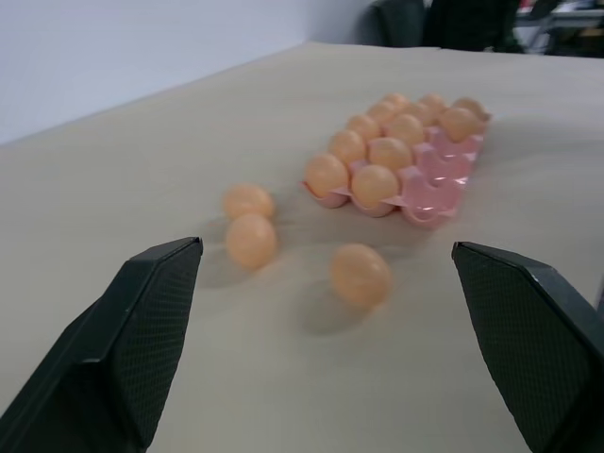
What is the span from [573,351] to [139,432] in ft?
0.25

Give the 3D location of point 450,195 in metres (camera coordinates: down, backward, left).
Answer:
(-0.026, -0.303, -0.122)

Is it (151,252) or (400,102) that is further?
(400,102)

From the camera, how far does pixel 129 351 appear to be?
2.44 inches

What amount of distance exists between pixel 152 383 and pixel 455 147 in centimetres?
35.9

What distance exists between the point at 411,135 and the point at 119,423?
1.179 ft

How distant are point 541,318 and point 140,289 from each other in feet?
0.24

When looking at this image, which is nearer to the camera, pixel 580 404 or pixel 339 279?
pixel 580 404

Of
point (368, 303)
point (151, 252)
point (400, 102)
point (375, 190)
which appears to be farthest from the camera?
point (400, 102)

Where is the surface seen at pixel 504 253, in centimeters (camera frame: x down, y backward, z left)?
(0.6, -8.7, -4.8)

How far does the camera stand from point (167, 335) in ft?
0.25

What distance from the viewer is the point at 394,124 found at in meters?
0.38

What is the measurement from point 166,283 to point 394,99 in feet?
1.40

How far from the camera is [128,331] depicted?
62mm

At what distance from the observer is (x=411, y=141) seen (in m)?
0.37

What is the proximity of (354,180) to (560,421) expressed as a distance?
0.27 metres

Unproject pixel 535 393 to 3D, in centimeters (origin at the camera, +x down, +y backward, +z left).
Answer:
(3.1, -6.8, -4.4)

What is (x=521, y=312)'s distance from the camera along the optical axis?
0.07 m

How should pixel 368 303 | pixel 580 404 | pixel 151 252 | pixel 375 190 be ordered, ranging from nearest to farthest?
1. pixel 580 404
2. pixel 151 252
3. pixel 368 303
4. pixel 375 190

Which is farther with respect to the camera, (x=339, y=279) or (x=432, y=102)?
(x=432, y=102)

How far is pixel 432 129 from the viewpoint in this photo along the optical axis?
37.1cm

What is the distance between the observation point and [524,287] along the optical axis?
0.236ft

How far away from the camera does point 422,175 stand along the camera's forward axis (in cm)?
32.2
